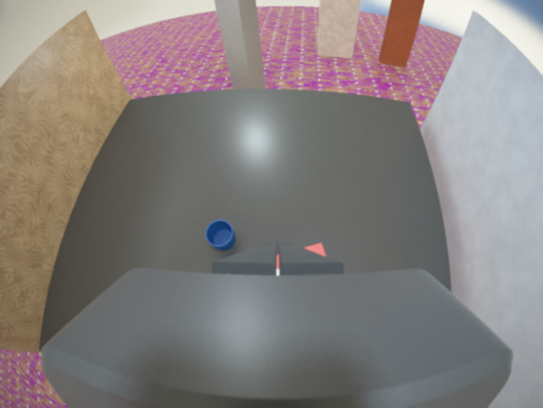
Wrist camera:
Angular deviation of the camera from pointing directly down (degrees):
28
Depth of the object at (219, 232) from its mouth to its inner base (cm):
4
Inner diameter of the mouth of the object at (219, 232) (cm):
6
